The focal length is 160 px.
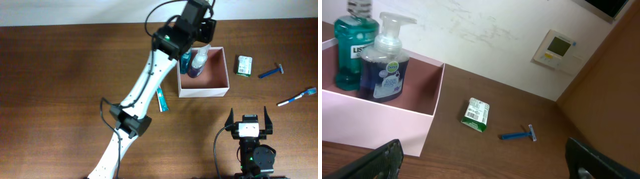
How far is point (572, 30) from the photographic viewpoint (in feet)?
1.946

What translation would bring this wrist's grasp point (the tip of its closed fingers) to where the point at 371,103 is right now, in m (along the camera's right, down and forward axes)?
(-0.132, -0.018, 0.099)

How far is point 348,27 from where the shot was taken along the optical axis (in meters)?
0.249

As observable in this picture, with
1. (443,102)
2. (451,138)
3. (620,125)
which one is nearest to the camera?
(451,138)

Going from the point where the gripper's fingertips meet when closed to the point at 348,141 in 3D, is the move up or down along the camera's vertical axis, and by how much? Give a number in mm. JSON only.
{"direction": "down", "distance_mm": 39}

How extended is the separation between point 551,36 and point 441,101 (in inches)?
18.23

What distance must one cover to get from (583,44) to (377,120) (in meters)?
0.715

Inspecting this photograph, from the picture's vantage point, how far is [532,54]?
62.7 cm

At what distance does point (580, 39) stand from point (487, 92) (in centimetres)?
41.6

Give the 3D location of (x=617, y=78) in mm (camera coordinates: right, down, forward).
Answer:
(475, -37, 548)

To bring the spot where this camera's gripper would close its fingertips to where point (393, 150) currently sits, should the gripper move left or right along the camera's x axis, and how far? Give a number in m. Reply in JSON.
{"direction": "left", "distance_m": 0.047}

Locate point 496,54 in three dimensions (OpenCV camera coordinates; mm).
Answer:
(67, -130, 612)

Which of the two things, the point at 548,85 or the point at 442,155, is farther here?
the point at 548,85

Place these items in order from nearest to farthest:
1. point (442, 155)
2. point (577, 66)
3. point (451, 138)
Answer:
point (442, 155) < point (451, 138) < point (577, 66)

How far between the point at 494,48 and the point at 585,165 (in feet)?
1.835

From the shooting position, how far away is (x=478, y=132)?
368 mm

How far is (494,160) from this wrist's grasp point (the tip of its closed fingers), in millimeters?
251

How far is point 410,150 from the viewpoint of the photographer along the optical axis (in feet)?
0.810

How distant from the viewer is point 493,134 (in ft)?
1.258

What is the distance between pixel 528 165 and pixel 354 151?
316 millimetres

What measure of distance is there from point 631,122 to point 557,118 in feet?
0.679

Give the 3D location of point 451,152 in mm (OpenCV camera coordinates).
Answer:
(-52, 116, 292)

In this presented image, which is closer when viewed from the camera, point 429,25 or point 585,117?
point 429,25

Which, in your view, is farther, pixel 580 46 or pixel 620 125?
pixel 580 46

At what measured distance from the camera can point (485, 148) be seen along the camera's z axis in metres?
0.336

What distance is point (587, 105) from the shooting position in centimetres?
61.6

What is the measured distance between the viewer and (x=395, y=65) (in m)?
0.290
